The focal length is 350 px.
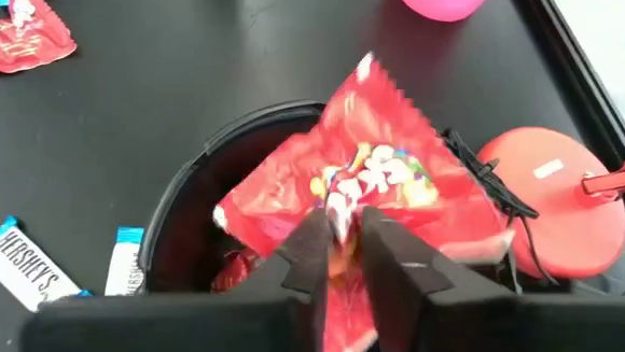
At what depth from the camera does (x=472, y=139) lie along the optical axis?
1.184 feet

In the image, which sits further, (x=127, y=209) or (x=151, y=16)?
(x=151, y=16)

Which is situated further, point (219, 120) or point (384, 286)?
point (219, 120)

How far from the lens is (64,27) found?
0.313 metres

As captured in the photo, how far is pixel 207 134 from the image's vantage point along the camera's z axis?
31.2 centimetres

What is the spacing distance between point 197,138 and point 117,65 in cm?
10.6

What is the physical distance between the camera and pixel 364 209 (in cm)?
10.3

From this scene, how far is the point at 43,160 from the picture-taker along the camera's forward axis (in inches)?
11.04

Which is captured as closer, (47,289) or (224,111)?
(47,289)

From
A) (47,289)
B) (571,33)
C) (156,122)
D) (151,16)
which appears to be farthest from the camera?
(571,33)

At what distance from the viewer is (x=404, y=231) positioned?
86mm

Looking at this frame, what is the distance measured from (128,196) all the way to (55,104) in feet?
0.355

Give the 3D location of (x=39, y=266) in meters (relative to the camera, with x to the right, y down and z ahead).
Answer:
(-0.198, 0.065, 0.251)

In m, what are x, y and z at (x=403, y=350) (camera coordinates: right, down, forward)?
(0.019, 0.036, 0.072)

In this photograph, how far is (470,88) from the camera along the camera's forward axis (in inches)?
15.11

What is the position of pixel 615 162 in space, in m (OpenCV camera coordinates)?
(0.330, -0.015, 0.381)

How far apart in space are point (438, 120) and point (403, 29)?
118mm

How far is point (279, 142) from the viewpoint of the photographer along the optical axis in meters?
0.199

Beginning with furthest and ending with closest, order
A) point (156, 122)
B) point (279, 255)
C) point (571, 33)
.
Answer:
point (571, 33) > point (156, 122) > point (279, 255)

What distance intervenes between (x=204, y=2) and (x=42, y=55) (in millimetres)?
158

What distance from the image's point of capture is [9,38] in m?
0.299

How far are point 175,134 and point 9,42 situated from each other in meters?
0.164

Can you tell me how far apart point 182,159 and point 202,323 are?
285 millimetres
